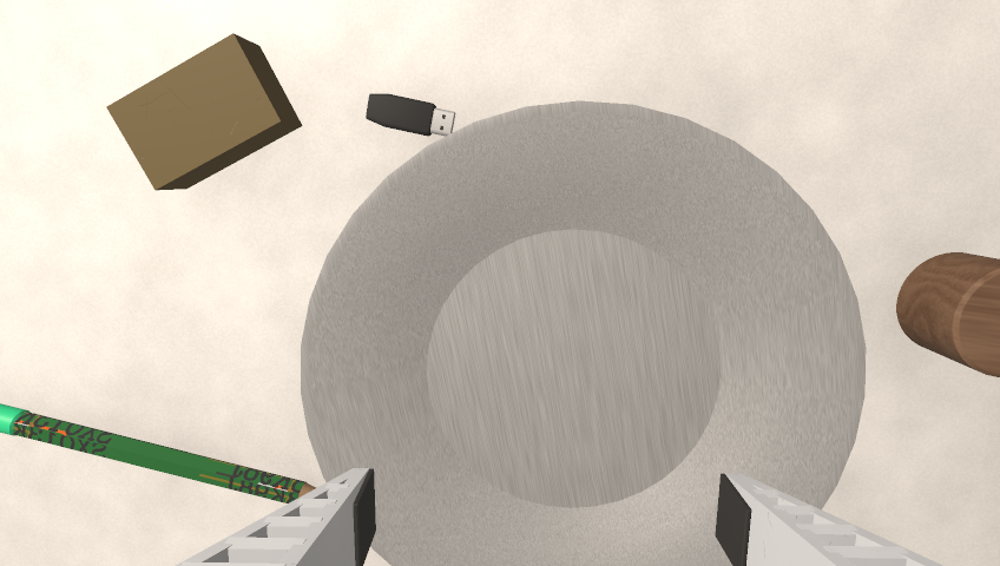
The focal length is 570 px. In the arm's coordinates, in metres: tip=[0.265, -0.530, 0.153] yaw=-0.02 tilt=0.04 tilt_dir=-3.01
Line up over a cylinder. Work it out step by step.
Cylinder: at (954, 309)
Spot straight below the gripper: (539, 384)
Gap right in the picture ≈ 0.120 m
Gap up in the picture ≈ 0.036 m
Picture right, in the arm's axes = (cos(yaw), sin(yaw)) = (cos(-0.02), sin(-0.02)) = (1.000, -0.020)
Picture up, in the arm's axes = (-sin(yaw), cos(yaw)) = (0.020, 1.000)
Move = gap right × picture right + gap up × picture up = 0.120 × (1.000, -0.020) + 0.036 × (0.020, 1.000) = (0.121, 0.034) m
Target = tip + move = (0.265, -0.530) + (0.121, 0.034) = (0.386, -0.496) m
Length of the move = √(0.121² + 0.034²) = 0.126 m
Lined up before the move (within 0.02 m)? 0.126 ≥ 0.02, so no
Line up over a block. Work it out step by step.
Block: at (204, 114)
Spot straight below the gripper: (539, 384)
Gap right in the picture ≈ -0.108 m
Gap up in the picture ≈ 0.091 m
Picture right, in the arm's axes = (cos(yaw), sin(yaw)) = (cos(-0.02), sin(-0.02)) = (1.000, -0.020)
Picture up, in the arm's axes = (-sin(yaw), cos(yaw)) = (0.020, 1.000)
Move = gap right × picture right + gap up × picture up = -0.108 × (1.000, -0.020) + 0.091 × (0.020, 1.000) = (-0.106, 0.093) m
Target = tip + move = (0.265, -0.530) + (-0.106, 0.093) = (0.159, -0.437) m
Length of the move = √((-0.106)² + 0.093²) = 0.141 m
Lined up before the move (within 0.02 m)? 0.141 ≥ 0.02, so no
